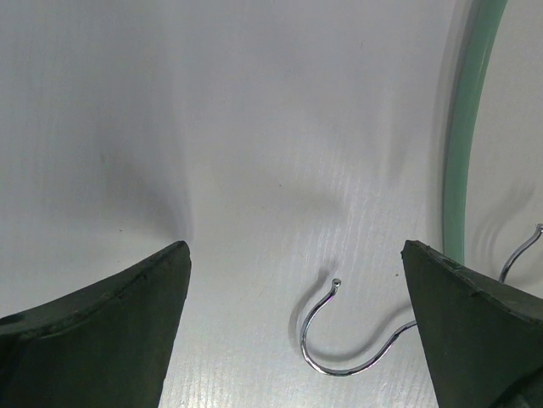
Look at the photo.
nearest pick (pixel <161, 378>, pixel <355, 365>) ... pixel <161, 378>
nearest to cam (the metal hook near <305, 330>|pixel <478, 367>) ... pixel <478, 367>
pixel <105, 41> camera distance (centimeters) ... 14
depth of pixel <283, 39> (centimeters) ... 14
